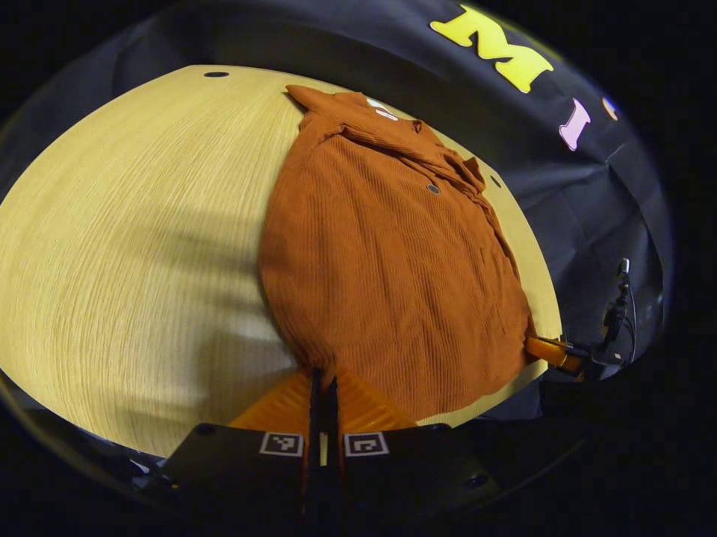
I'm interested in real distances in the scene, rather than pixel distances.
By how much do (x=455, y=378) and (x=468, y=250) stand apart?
0.176 meters

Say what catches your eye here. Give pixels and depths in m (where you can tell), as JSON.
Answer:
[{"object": "black booth wall", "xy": [375, 45]}, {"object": "rust-orange ribbed garment", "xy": [382, 253], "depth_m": 0.201}, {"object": "wooden table", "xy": [136, 245], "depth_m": 0.108}]

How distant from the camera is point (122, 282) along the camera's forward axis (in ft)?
0.310

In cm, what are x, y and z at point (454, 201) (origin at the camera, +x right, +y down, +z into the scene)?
(14.3, -11.2, 32.0)

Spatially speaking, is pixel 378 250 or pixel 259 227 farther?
pixel 378 250

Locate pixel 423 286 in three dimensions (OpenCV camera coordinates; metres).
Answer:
(0.059, 0.018, 0.208)

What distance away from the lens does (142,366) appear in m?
0.083

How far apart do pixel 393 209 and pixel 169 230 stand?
0.203 meters

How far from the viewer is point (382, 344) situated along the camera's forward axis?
165 millimetres

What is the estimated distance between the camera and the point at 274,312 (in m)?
0.138

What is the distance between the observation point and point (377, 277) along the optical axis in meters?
0.189

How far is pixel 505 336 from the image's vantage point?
0.254 metres

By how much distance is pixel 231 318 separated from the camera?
12.7cm

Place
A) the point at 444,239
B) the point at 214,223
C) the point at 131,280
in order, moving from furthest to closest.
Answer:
the point at 444,239, the point at 214,223, the point at 131,280

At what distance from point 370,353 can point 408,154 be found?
0.978ft

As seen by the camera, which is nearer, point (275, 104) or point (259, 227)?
point (259, 227)

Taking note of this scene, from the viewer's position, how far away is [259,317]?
5.40 inches

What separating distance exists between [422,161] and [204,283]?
0.335 metres
